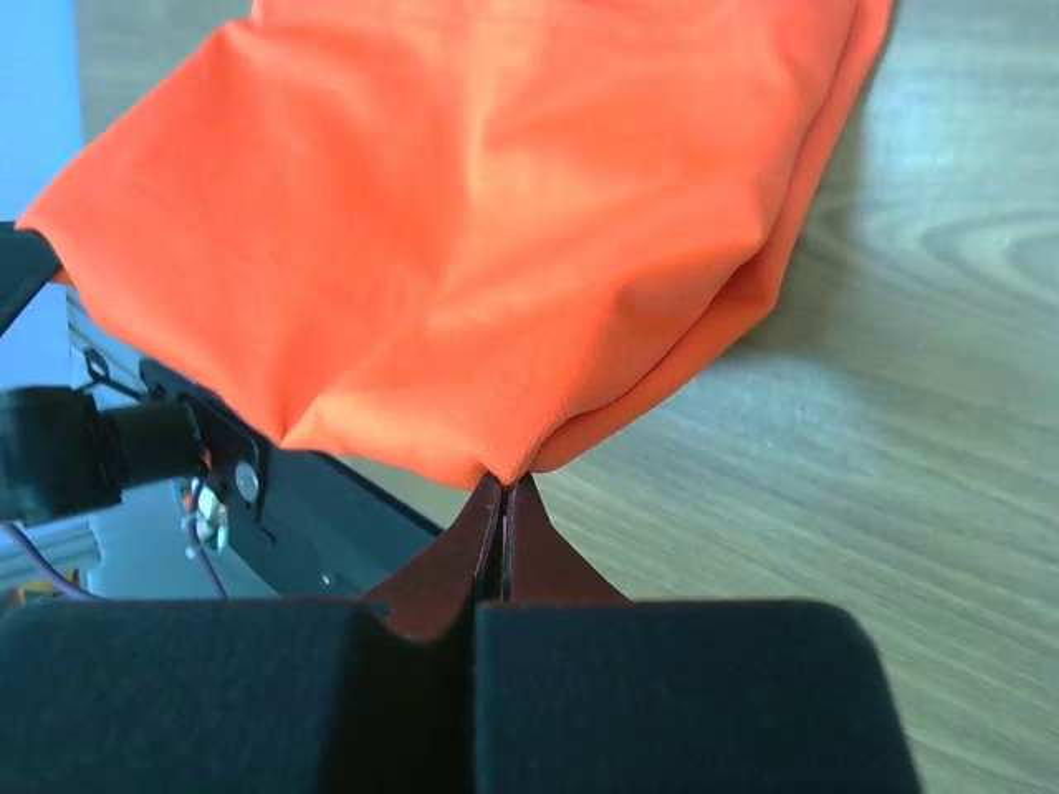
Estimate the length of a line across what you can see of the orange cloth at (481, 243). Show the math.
Physical size ≈ 24.3 cm
Endpoints: (52, 243), (793, 243)
Size in pixels = 793 - 52 = 741 px
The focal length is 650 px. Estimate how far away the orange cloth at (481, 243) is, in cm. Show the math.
Depth = focal length × physical size / size in pixels = 650 × 24.3 / 741 = 21.3 cm
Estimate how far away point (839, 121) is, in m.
0.19
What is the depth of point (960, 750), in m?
0.20
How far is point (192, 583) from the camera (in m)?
0.58
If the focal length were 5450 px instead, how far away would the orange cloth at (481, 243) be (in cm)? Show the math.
Depth = focal length × physical size / size in pixels = 5450 × 24.3 / 741 = 178.7 cm
